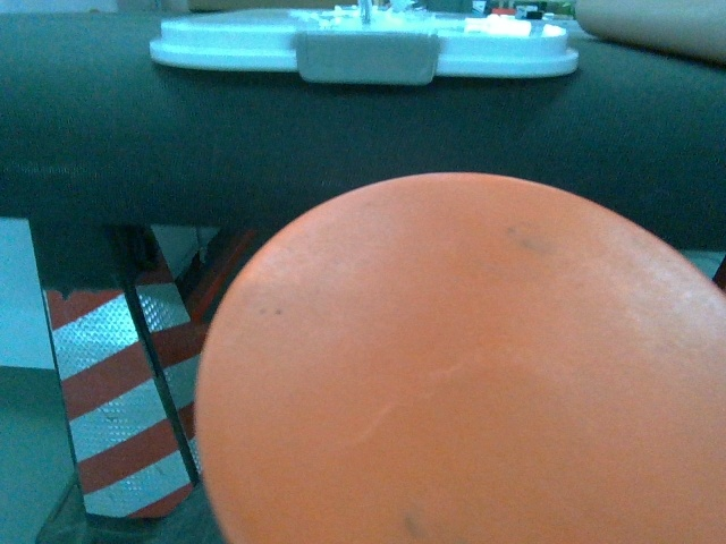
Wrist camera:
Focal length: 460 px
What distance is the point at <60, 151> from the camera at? 207mm from the camera.
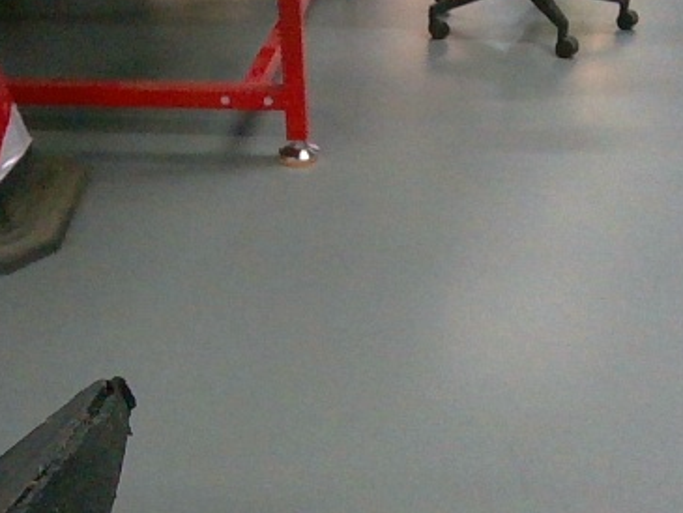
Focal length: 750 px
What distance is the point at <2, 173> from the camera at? 1211mm from the camera.
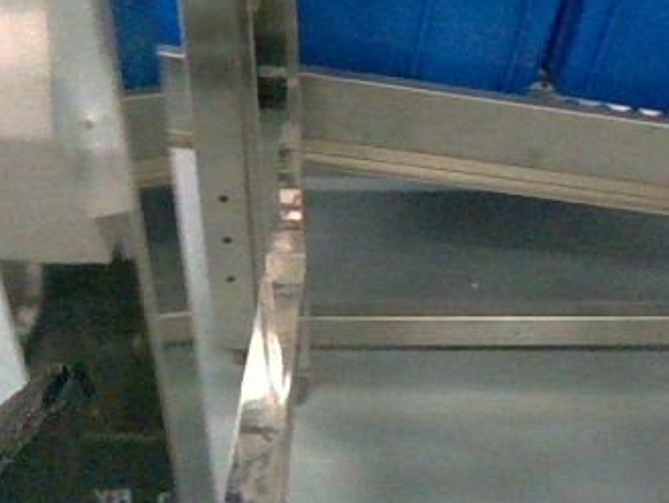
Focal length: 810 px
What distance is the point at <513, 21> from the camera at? 819mm from the camera.
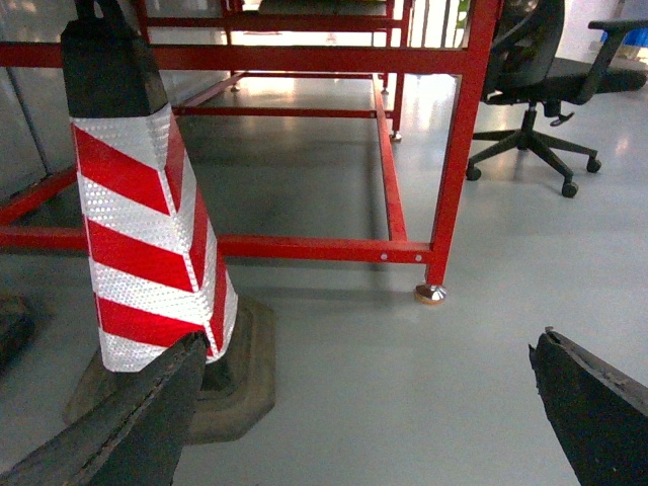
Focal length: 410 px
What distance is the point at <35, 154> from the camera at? 1414mm from the camera.
